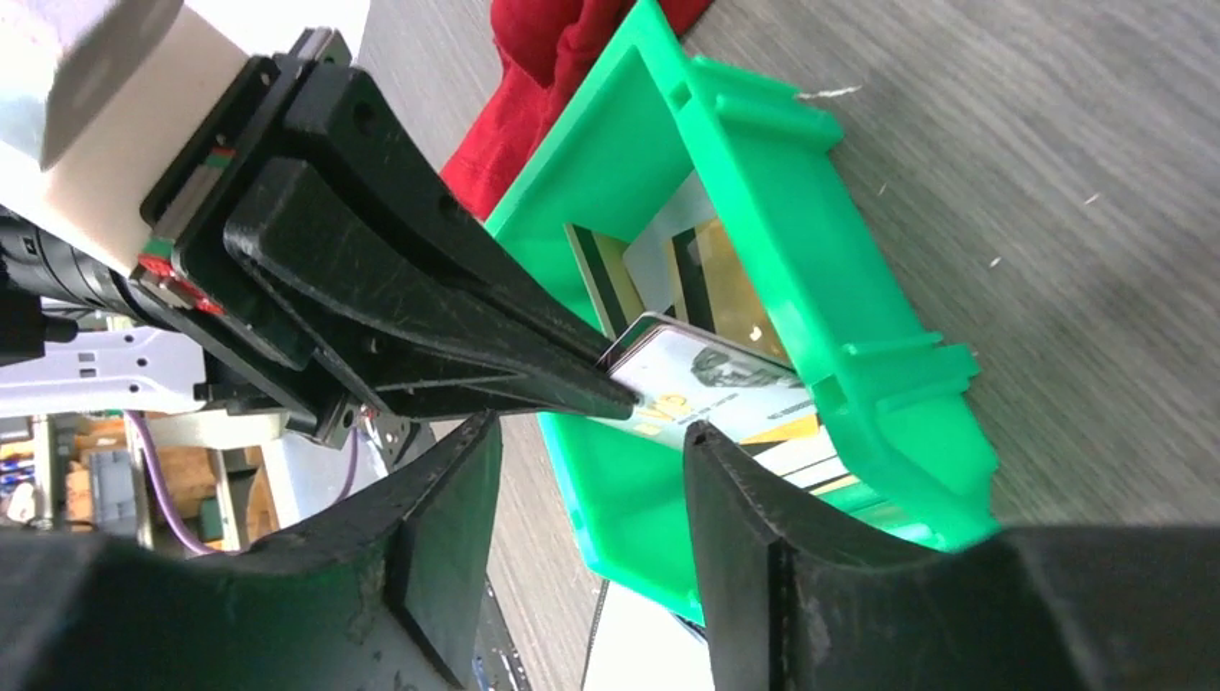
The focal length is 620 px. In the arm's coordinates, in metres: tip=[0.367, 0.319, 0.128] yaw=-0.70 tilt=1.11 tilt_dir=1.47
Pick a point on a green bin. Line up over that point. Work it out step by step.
Green bin: at (633, 118)
Going straight down, the gripper lands at: (731, 408)
Offset right in the image ≈ -0.035 m
Offset up in the image ≈ 0.093 m
Image right, in the arm's axes = (cos(yaw), sin(yaw)) = (cos(-0.70), sin(-0.70)) = (0.765, -0.644)
Image up, in the arm's axes = (-sin(yaw), cos(yaw)) = (0.644, 0.765)
Move = offset right × image right + offset up × image up = -0.035 × (0.765, -0.644) + 0.093 × (0.644, 0.765) = (0.033, 0.094) m
Goal = tip + move = (0.367, 0.319) + (0.033, 0.094) = (0.400, 0.413) m
Distance to move = √(0.033² + 0.094²) = 0.100 m
Lined up to begin with (within 0.02 m)? 0.100 ≥ 0.02, so no
